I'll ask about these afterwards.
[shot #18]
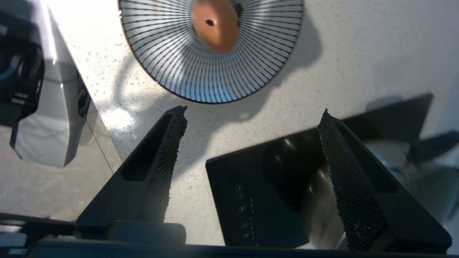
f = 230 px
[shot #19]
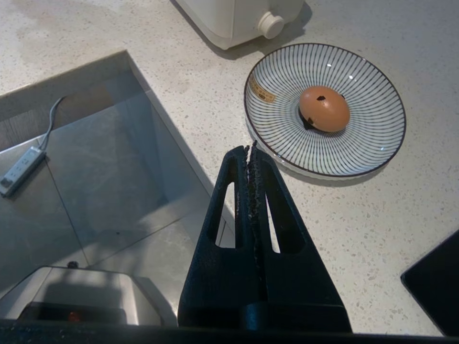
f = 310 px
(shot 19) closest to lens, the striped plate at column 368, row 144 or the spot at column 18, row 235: striped plate at column 368, row 144
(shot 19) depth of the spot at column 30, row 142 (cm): 121
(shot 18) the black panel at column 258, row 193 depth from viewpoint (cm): 38
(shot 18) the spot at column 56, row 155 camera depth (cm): 84
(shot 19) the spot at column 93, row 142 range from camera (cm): 125
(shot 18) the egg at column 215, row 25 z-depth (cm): 21
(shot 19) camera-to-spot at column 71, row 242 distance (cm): 107
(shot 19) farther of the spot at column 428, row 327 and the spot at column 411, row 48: spot at column 411, row 48
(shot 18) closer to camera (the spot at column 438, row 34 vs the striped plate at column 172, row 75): striped plate at column 172, row 75
